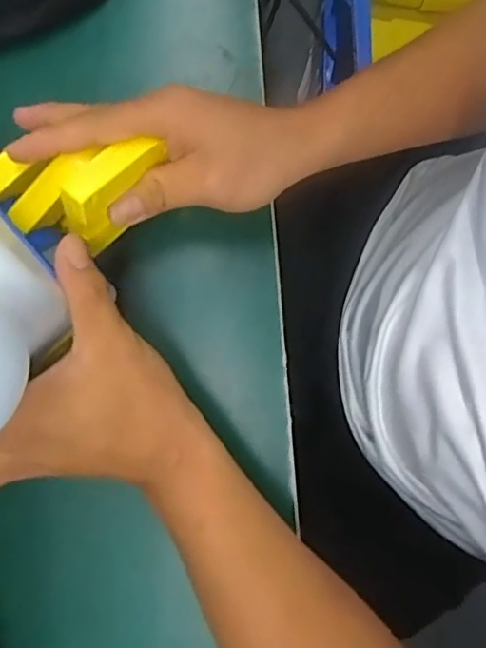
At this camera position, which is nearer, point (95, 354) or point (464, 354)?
point (95, 354)

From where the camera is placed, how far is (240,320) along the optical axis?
1.421 ft

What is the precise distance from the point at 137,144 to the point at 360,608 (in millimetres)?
280

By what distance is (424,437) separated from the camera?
0.40 metres

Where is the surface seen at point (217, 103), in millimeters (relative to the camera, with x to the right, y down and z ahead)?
(-15, -122, 297)

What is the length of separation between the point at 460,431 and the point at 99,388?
0.22 m

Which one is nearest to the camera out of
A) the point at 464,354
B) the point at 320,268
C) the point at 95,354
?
the point at 95,354

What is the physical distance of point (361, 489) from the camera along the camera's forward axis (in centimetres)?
53.0

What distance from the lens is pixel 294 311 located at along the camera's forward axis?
0.53 m

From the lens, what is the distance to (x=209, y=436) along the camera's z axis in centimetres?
33.5

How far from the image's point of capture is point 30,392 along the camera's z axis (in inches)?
11.57

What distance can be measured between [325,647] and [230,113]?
273mm

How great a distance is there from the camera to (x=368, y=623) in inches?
13.99

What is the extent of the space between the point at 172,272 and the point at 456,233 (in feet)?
0.65

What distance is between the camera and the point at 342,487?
53.1 cm

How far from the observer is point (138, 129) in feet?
0.94

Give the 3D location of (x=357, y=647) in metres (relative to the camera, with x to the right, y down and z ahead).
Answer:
(0.058, 0.154, 0.337)

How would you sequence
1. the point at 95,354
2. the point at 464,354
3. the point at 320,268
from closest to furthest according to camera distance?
the point at 95,354 < the point at 464,354 < the point at 320,268

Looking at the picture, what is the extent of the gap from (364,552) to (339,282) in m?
0.22

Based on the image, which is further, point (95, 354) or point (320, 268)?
point (320, 268)

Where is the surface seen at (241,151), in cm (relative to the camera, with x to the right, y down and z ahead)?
(-0.1, -9.4, 29.8)

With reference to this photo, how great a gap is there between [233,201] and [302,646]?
0.22 m
